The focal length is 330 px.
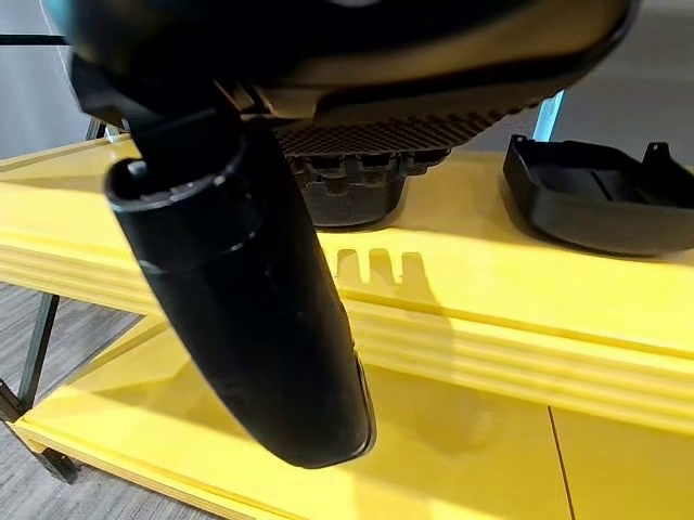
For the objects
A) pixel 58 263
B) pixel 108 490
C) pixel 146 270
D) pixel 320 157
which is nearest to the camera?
pixel 146 270

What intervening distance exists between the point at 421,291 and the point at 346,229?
0.093 m

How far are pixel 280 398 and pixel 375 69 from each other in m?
0.071

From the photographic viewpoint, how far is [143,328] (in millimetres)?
748

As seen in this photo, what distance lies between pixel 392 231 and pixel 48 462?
0.772 m

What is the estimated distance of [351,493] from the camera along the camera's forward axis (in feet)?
1.343

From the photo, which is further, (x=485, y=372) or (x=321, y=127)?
(x=485, y=372)

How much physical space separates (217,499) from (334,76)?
522 millimetres

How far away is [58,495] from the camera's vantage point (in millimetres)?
581

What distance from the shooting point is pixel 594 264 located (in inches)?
8.55

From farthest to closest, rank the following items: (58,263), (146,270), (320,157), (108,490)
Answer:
(108,490)
(58,263)
(320,157)
(146,270)

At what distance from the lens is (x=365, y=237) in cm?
24.5

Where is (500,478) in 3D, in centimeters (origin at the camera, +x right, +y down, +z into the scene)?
(19.3, 26.3, 40.9)

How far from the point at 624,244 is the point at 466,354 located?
14.4cm

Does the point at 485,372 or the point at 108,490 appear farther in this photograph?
the point at 108,490

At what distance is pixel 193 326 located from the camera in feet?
0.220

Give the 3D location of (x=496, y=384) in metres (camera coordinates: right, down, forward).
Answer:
(0.080, 0.061, 0.175)

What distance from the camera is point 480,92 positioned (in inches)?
2.18

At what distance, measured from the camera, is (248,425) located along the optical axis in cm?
8.1

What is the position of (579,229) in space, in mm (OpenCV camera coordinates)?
(160, -28, 224)

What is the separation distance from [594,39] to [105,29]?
0.071 metres

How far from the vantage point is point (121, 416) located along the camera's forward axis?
0.547 meters
